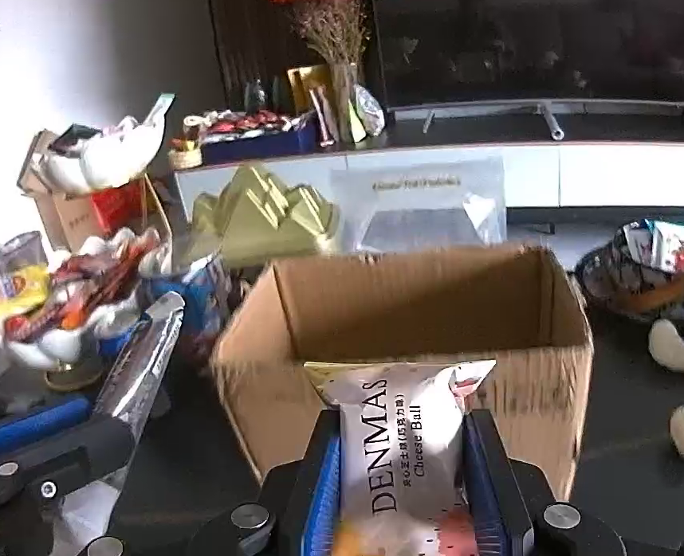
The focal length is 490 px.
Of the box at pixel (518, 370) and the gold mountain ornament at pixel (261, 211), the one sitting further away is the gold mountain ornament.
Depth comparison of the surface at (647, 77) and the dark snack basket at pixel (650, 276): the farther is the surface at (647, 77).
Between the surface at (123, 294) and the surface at (376, 401), the lens is nearest to the surface at (376, 401).
Of the surface at (306, 248) and the surface at (436, 135), the more remote from the camera is the surface at (436, 135).
The range from the camera to the surface at (503, 384) is 25.9 cm.
Looking through the camera, the surface at (569, 131) is about 132.7 cm away.
